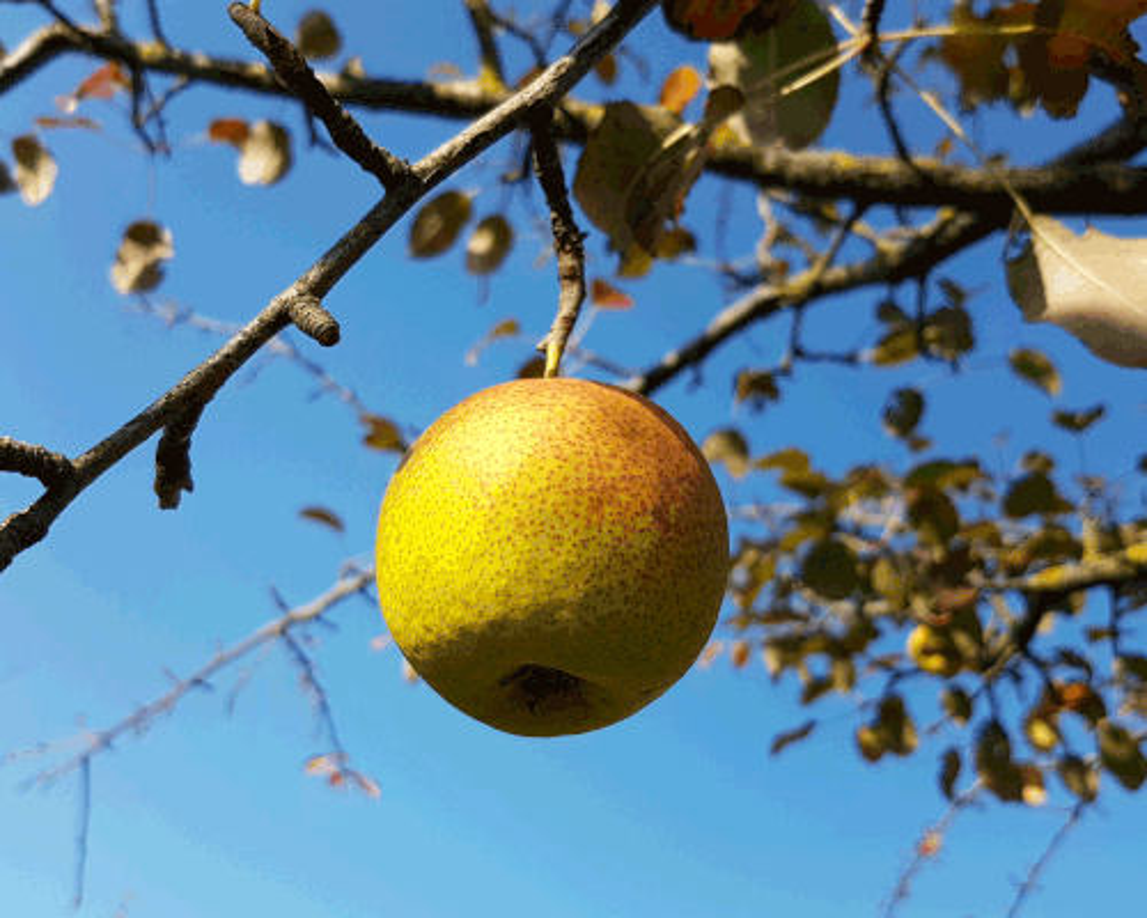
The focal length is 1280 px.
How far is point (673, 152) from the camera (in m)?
0.321
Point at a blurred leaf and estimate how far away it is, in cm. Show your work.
Location: (141, 258)
Opposite edges: (125, 294), (157, 223)
Span in the image = √((157 − 125)² + (294 − 223)²) = 78 px
Physical span ≈ 3.0 cm
Distance from the camera = focal length × physical span ÷ span in the image = 1280 × 3.0 ÷ 78 = 49.2 cm
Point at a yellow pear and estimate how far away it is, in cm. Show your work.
Location: (551, 554)
Opposite edges: (482, 719), (625, 393)
Span in the image = √((625 − 482)² + (719 − 393)²) = 356 px
Physical span ≈ 6.8 cm
Distance from the camera = focal length × physical span ÷ span in the image = 1280 × 6.8 ÷ 356 = 24.4 cm
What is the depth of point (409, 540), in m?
0.250
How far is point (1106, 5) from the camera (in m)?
0.298
